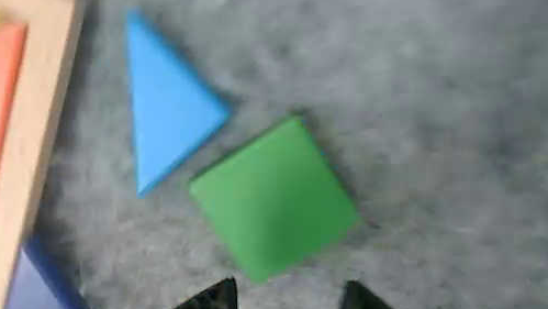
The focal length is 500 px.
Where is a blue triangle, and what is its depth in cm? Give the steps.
Position in the image: (168, 96)
Opposite edges: (131, 103), (221, 97)
Apparent size = sqrt((221 - 131)**2 + (103 - 97)**2) = 90 px
Actual size ~ 2.3 cm
Distance = focal length * actual size / apparent size = 500 * 2.3 / 90 = 12.8 cm
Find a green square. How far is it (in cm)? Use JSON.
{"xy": [275, 197], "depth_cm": 13.8}
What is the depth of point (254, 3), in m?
0.13
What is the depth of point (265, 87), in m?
0.14
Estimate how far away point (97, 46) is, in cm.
13.1
